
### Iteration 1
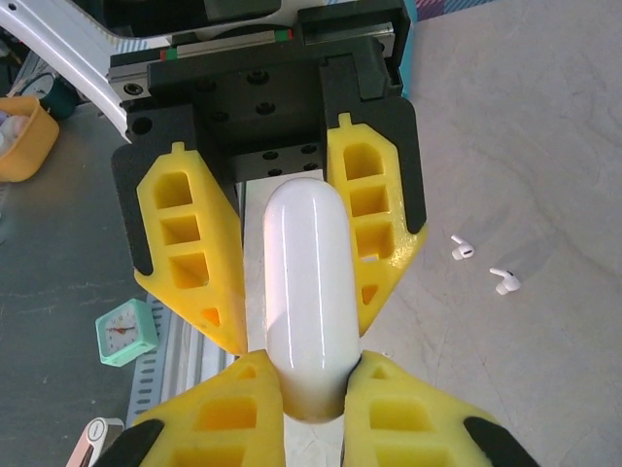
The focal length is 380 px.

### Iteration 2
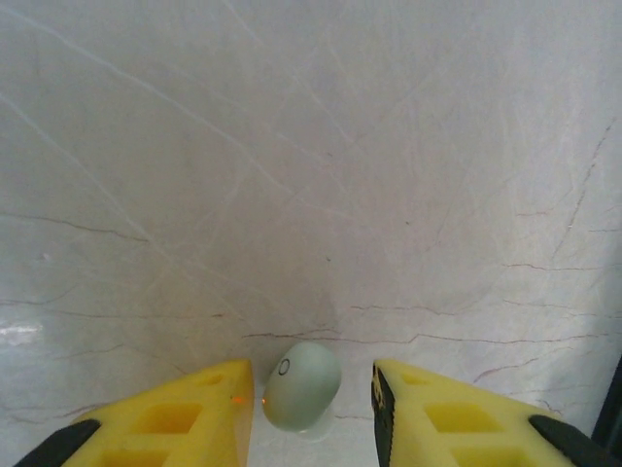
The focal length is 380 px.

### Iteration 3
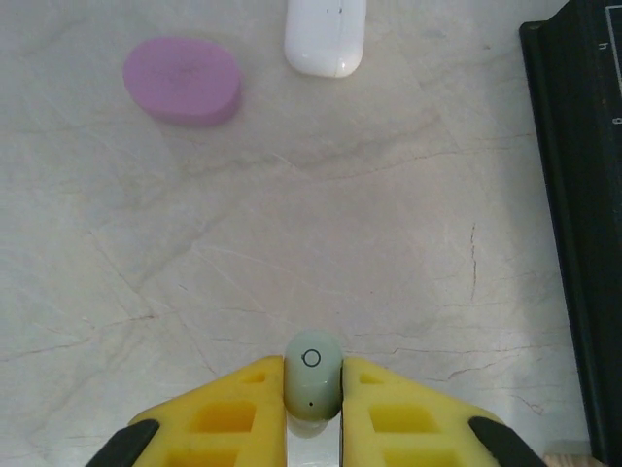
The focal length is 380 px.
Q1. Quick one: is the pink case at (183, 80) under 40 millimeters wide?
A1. nope

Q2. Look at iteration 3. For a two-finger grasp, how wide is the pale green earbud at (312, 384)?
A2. around 12 millimeters

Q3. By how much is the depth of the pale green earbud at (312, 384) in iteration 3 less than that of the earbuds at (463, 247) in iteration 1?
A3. 335 millimeters

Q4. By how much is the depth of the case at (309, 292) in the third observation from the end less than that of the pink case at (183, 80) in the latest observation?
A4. 111 millimeters

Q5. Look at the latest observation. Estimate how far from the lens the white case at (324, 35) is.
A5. around 207 millimeters

